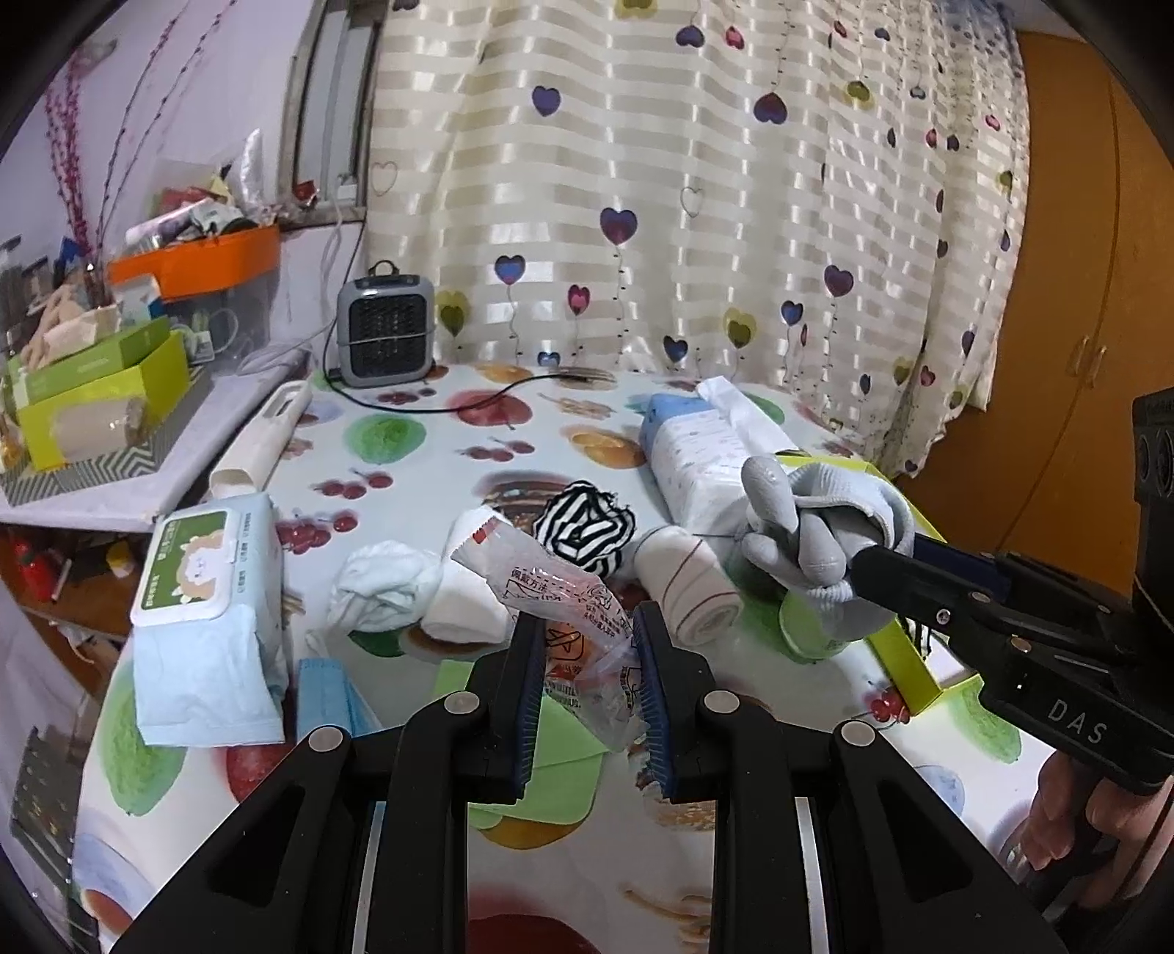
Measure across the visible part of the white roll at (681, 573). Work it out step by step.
Real size ≈ 7.8 cm
Edge pixels: (656, 529), (717, 636)
Size in the image = √((717 − 656)² + (636 − 529)²) = 123 px
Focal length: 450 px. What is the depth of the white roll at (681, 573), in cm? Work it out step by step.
Depth = focal length × real size ÷ size in the image = 450 × 7.8 ÷ 123 = 28.5 cm
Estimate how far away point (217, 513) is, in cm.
20.5
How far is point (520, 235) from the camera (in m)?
0.573
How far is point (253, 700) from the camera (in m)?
0.148
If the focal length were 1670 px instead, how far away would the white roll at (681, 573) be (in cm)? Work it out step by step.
Depth = focal length × real size ÷ size in the image = 1670 × 7.8 ÷ 123 = 105.9 cm
